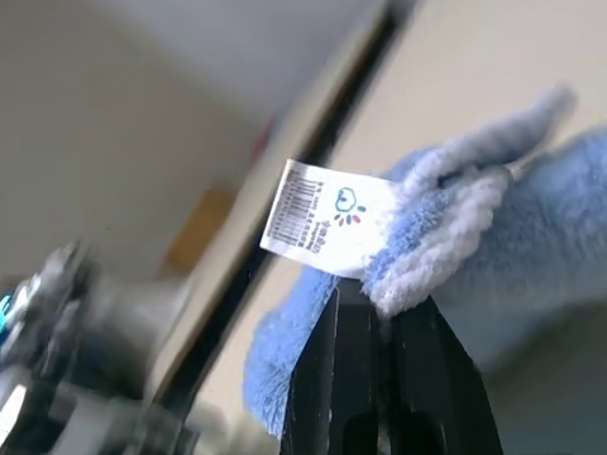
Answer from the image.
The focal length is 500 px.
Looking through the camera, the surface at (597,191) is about 4.4 in away.
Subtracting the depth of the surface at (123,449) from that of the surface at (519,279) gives -8.5 in.
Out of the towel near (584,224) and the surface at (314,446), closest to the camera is the surface at (314,446).
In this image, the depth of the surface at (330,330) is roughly 3.8 in.
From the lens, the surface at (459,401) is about 3.0 in away.
